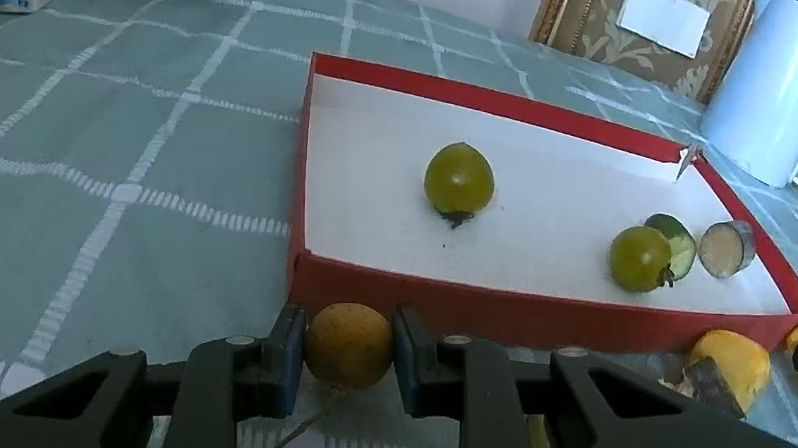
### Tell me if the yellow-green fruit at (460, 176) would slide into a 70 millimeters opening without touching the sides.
Yes

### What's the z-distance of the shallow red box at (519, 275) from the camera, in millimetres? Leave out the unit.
240

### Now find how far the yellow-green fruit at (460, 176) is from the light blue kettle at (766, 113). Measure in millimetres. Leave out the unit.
507

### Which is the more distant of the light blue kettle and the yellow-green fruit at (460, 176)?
light blue kettle

